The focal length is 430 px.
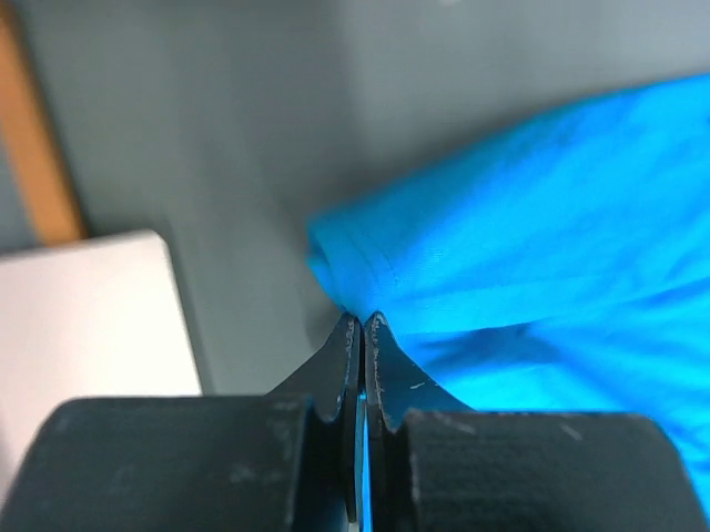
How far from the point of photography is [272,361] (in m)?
0.28

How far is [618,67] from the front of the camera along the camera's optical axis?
248 mm

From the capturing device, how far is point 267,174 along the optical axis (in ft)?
0.83

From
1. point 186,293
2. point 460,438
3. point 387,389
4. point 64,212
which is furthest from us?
point 186,293

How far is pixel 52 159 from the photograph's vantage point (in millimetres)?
225

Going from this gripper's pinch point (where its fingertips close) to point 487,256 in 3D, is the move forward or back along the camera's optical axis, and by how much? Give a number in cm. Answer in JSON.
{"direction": "forward", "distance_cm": 11.0}

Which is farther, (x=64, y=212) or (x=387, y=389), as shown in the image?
(x=64, y=212)

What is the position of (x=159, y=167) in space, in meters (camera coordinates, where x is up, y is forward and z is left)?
(0.057, 0.247, 0.116)

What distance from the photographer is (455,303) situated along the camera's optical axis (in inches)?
10.23

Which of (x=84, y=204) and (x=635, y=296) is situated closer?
(x=84, y=204)

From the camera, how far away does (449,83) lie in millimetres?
245

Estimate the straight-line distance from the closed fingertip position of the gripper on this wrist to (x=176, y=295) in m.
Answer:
0.14

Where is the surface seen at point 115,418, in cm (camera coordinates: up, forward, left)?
(-1.2, 3.3, 1.9)

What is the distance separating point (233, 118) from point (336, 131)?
0.06 meters

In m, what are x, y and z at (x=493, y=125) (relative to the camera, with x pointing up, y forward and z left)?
(0.082, 0.252, -0.077)

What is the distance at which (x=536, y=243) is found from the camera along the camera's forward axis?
26.5 centimetres

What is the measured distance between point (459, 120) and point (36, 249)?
0.25m

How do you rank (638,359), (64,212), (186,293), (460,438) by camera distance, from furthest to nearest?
(638,359) > (186,293) > (64,212) > (460,438)

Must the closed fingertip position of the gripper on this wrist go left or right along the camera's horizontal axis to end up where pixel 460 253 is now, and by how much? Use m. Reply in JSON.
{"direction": "right", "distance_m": 0.058}

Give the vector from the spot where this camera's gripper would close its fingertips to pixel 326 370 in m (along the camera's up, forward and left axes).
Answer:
(-0.003, -0.056, 0.008)

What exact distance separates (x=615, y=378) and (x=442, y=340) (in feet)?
0.41

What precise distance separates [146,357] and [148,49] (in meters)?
0.17

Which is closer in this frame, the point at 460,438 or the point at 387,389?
the point at 460,438

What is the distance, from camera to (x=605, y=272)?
274 millimetres

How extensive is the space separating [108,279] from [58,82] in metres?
0.11

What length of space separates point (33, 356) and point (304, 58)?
22.1 cm

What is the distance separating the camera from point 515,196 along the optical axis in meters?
0.25
